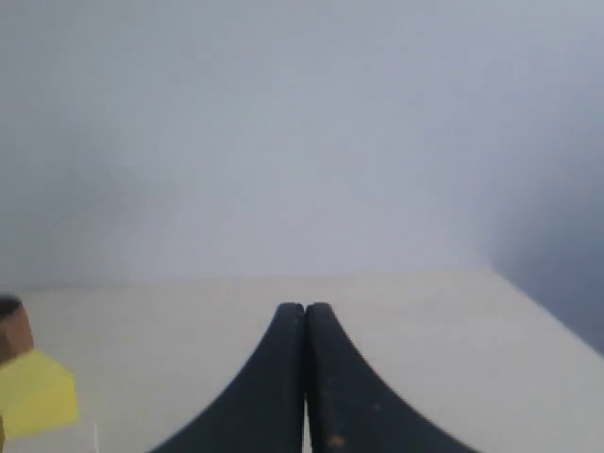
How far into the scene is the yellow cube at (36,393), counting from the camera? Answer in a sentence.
The z-distance from the camera to the yellow cube at (36,393) is 37.9 centimeters.
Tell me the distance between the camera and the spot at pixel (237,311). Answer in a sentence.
The picture puts the spot at pixel (237,311) at a depth of 59.0 centimeters.
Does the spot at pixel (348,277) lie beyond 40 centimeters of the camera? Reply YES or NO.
YES
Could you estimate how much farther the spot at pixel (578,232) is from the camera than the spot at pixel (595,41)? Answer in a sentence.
The spot at pixel (578,232) is farther from the camera than the spot at pixel (595,41) by 11.3 centimeters.
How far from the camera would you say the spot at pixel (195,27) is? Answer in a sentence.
Along the camera's viewing axis, the spot at pixel (195,27) is 58.1 centimeters out.
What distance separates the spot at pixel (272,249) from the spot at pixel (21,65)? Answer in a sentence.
The vector from the spot at pixel (272,249) to the spot at pixel (21,65) has a length of 40.2 centimeters.
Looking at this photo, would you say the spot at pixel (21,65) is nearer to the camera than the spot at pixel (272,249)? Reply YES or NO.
YES
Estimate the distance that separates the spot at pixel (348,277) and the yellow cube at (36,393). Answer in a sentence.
Between the spot at pixel (348,277) and the yellow cube at (36,393), the distance is 41.9 centimeters.
